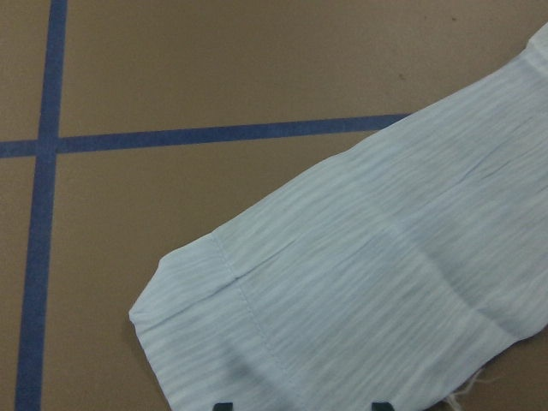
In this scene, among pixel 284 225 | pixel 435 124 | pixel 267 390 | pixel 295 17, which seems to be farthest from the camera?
pixel 295 17

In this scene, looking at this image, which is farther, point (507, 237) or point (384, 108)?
point (384, 108)

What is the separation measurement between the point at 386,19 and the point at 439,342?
0.208 meters

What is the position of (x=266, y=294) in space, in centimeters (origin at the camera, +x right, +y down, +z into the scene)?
(-0.4, 4.0, 18.5)

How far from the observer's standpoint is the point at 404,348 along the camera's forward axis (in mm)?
181

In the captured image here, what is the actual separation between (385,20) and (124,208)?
0.685 ft

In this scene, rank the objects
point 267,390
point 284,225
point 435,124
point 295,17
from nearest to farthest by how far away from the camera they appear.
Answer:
1. point 267,390
2. point 284,225
3. point 435,124
4. point 295,17

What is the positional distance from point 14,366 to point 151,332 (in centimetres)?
5.8

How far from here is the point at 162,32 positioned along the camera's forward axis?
0.246 metres

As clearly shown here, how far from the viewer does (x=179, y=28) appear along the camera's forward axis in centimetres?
24.9

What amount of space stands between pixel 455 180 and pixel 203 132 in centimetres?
14.2

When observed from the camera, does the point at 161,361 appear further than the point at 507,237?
No

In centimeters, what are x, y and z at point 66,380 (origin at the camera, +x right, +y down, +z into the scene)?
(-8.7, 7.3, 16.7)

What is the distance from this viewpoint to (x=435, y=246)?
20.2 centimetres

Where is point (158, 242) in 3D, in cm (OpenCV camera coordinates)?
(-5.6, 1.7, 19.4)

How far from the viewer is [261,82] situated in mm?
238

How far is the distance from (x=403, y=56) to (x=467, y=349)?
0.179m

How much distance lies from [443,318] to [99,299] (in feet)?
0.524

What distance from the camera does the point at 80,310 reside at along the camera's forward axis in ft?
0.585

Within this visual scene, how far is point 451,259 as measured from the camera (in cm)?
20.0

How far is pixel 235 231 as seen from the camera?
19.6 centimetres

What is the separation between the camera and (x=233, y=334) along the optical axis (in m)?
0.177

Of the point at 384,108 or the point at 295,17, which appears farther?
the point at 295,17
